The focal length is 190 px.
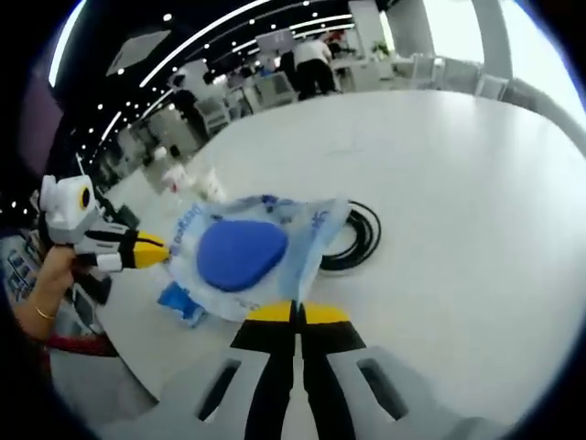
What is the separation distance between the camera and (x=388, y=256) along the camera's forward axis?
22.0 centimetres

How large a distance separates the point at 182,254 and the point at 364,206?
0.808 feet

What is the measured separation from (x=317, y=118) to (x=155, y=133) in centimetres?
539.0

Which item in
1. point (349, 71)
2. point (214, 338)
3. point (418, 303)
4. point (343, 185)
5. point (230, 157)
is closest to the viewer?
point (418, 303)

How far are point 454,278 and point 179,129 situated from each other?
537.0 centimetres

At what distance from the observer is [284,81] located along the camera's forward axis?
1.903 meters

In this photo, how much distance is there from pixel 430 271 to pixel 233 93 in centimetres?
374.9

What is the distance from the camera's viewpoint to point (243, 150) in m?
0.608

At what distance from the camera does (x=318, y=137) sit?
50.0 centimetres

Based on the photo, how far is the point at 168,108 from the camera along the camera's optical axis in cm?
359.1

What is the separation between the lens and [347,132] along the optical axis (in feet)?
1.577

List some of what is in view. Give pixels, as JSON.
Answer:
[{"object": "thin bracelet", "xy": [41, 313]}]

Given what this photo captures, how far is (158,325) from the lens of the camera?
9.23 inches

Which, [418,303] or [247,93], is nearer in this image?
[418,303]

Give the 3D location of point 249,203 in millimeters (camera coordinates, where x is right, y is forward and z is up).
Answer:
(-52, 209, 15)

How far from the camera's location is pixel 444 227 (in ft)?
0.701

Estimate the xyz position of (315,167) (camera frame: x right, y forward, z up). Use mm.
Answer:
(39, 402, 104)

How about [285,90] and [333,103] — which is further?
[285,90]
